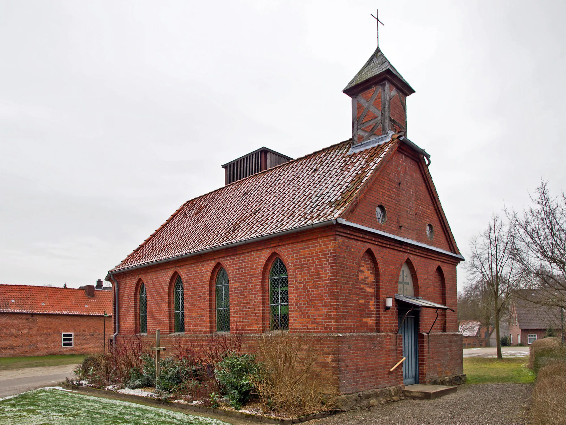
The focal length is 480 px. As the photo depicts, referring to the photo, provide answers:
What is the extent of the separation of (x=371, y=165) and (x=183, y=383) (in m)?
8.07

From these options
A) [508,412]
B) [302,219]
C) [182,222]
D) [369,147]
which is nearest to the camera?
[508,412]

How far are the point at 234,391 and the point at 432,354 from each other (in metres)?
7.04

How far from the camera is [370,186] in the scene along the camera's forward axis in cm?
1327

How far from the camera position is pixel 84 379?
17.3 m

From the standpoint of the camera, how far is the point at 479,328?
198 ft

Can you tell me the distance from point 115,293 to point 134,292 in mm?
1751

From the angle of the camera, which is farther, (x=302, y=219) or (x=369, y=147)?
(x=369, y=147)

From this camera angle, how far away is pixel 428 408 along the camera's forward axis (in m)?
11.5

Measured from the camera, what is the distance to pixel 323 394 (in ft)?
36.0

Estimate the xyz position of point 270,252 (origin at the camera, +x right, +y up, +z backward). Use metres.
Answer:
(-0.35, -1.11, -13.43)

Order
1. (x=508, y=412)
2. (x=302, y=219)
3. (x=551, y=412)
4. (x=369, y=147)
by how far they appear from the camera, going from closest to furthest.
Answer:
(x=551, y=412), (x=508, y=412), (x=302, y=219), (x=369, y=147)

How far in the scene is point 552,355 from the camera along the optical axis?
1683cm

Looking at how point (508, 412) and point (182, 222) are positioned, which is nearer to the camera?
point (508, 412)

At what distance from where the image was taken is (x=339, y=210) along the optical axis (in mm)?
11906

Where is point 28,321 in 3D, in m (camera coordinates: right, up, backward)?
(-18.68, -7.97, -35.22)

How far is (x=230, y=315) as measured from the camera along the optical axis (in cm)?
1466

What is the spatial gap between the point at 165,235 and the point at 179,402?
9.59 meters

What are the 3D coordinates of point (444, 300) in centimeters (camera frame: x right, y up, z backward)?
(562, -307, -1670)

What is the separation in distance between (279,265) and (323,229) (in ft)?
6.96

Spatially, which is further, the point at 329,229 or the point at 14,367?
the point at 14,367

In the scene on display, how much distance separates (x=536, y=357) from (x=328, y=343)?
444 inches

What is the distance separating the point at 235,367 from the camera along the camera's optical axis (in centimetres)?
1164
